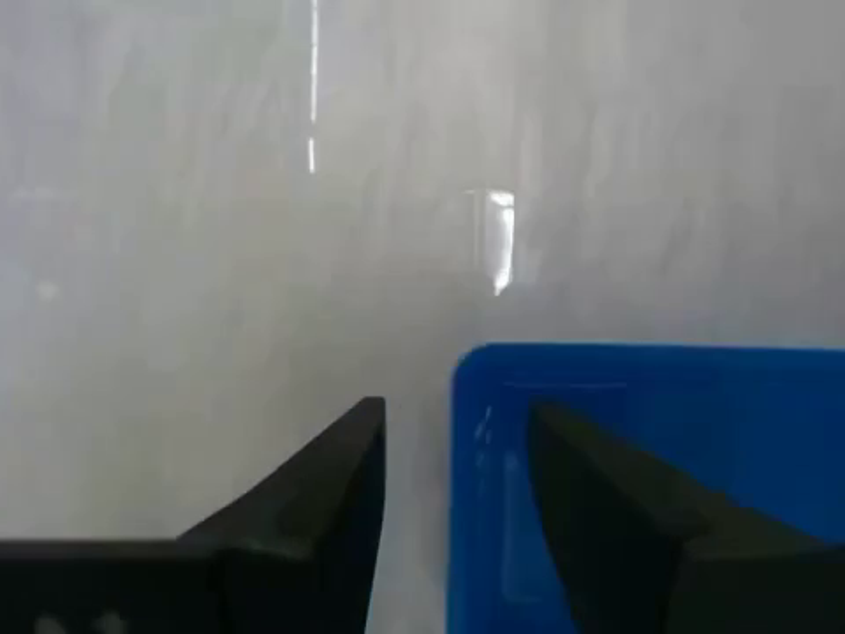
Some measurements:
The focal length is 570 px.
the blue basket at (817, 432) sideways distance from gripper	Right: 11.6 cm.
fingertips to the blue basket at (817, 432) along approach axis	5.6 cm.
